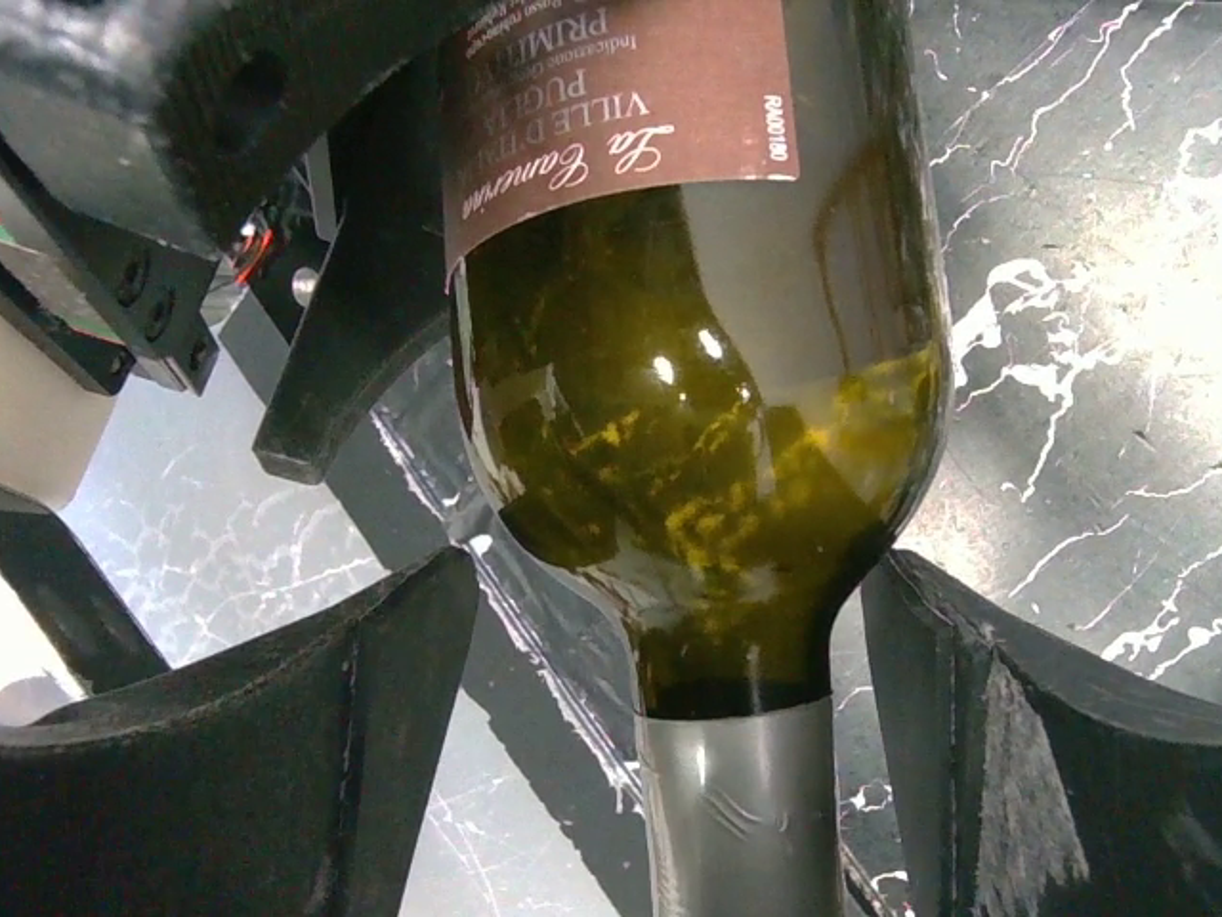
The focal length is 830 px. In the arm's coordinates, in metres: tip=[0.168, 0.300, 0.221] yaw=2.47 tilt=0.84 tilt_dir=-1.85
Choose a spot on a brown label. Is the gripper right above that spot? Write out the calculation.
Brown label: at (613, 96)
Going straight down, the gripper lands at: (669, 565)
Error right in the image ≈ 0.010 m (measured in the arm's xy plane; from this camera angle, the point appears left of the landing spot)
Error up in the image ≈ 0.069 m
Image right, in the arm's axes = (cos(yaw), sin(yaw)) = (cos(2.47), sin(2.47)) = (-0.783, 0.622)
Image up, in the arm's axes = (-sin(yaw), cos(yaw)) = (-0.622, -0.783)
Move = error right · image right + error up · image up = 0.010 · (-0.783, 0.622) + 0.069 · (-0.622, -0.783) = (-0.051, -0.048) m
Target = tip + move = (0.168, 0.300) + (-0.051, -0.048) = (0.117, 0.252) m
Length of the move = √((-0.051)² + (-0.048)²) = 0.070 m
Lined up (within 0.02 m)? 0.070 ≥ 0.02, so no
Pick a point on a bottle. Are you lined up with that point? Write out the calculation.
Bottle: at (703, 371)
Going straight down, the gripper lands at: (669, 565)
Error right in the image ≈ 0.022 m
Error up in the image ≈ 0.034 m
Image right, in the arm's axes = (cos(yaw), sin(yaw)) = (cos(2.47), sin(2.47)) = (-0.783, 0.622)
Image up, in the arm's axes = (-sin(yaw), cos(yaw)) = (-0.622, -0.783)
Move = error right · image right + error up · image up = 0.022 · (-0.783, 0.622) + 0.034 · (-0.622, -0.783) = (-0.038, -0.013) m
Target = tip + move = (0.168, 0.300) + (-0.038, -0.013) = (0.130, 0.287) m
Length of the move = √((-0.038)² + (-0.013)²) = 0.040 m
Lined up (within 0.02 m)? 0.040 ≥ 0.02, so no
